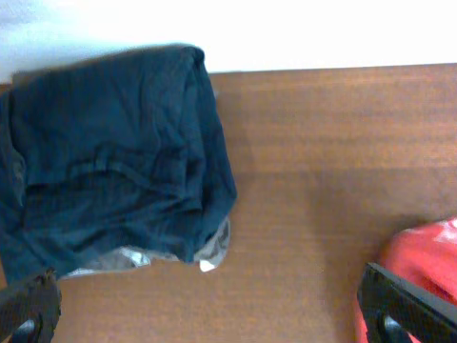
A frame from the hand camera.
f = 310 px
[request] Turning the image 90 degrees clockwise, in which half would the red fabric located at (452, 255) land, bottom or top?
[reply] bottom
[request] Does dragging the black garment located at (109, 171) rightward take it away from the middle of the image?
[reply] no
